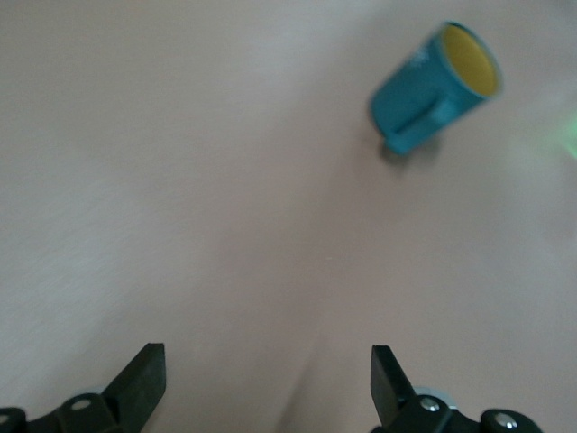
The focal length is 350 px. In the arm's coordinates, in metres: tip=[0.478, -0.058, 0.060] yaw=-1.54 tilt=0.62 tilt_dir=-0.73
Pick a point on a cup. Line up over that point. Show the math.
Cup: pixel (452, 74)
Going straight down, the gripper lands at: (225, 351)
Error right in the image ≈ 0.156 m
Error up in the image ≈ 0.211 m
Image right, in the arm's axes = (cos(yaw), sin(yaw)) = (cos(-1.54), sin(-1.54)) = (0.031, -1.000)
Image up, in the arm's axes = (-sin(yaw), cos(yaw)) = (1.000, 0.031)
Move = error right * image right + error up * image up = 0.156 * (0.031, -1.000) + 0.211 * (1.000, 0.031) = (0.216, -0.149) m
Target = tip + move = (0.478, -0.058) + (0.216, -0.149) = (0.694, -0.207) m
Length of the move = sqrt(0.216^2 + (-0.149)^2) = 0.262 m
Lined up already (within 0.02 m)? 0.262 >= 0.02, so no
